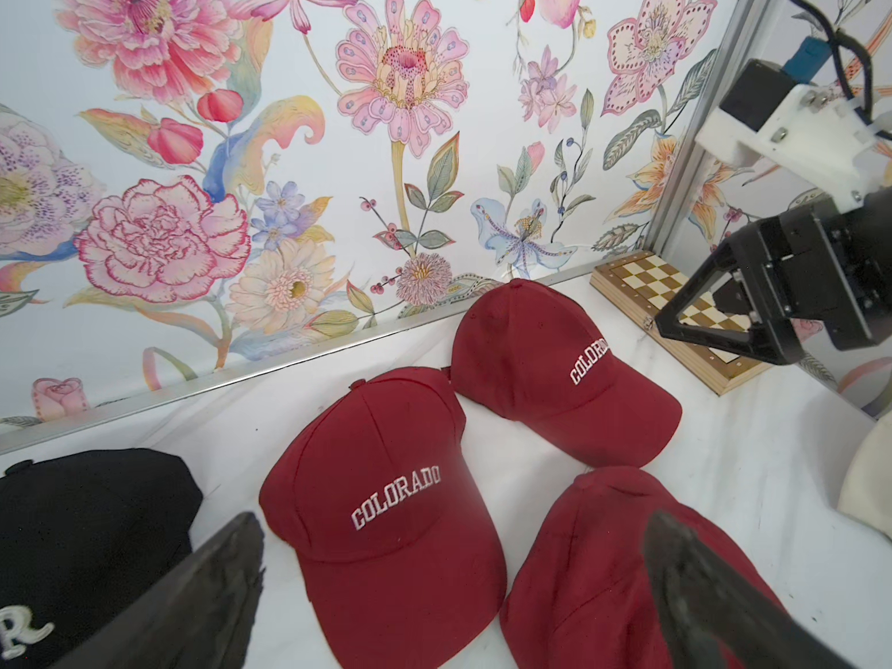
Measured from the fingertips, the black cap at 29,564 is 0.342 metres away.
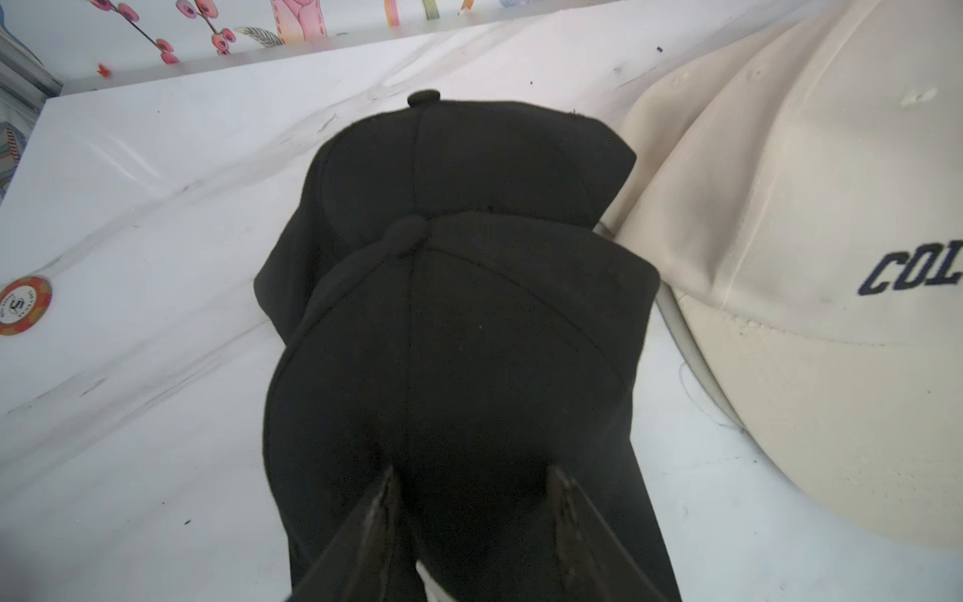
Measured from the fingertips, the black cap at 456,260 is 0.060 metres away.
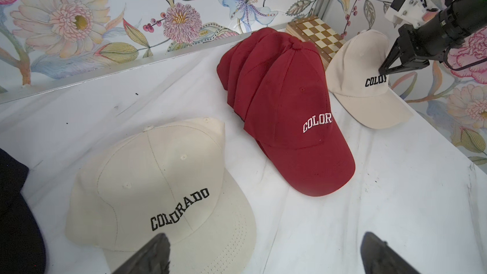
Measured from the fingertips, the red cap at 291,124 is 0.223 metres away.
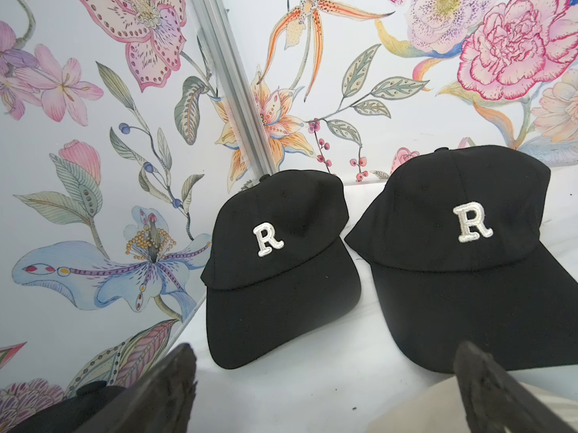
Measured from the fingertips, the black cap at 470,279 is 0.178 metres away.
